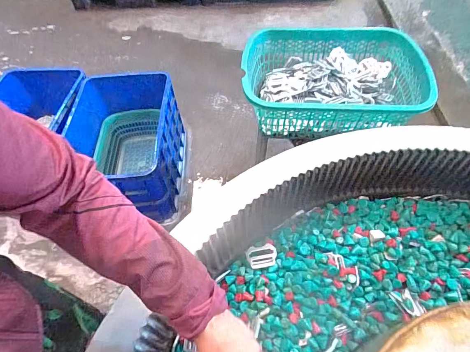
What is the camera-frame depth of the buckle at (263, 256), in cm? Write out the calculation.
Edges: (246, 259), (277, 252)
True span across the view ≈ 6.0 cm
Span in pixels = sqrt((277 - 246)^2 + (259 - 252)^2) = 32 px
Focal length ≈ 310 px
Distance = focal length * true span / span in pixels = 310 * 6.0 / 32 = 58.1 cm
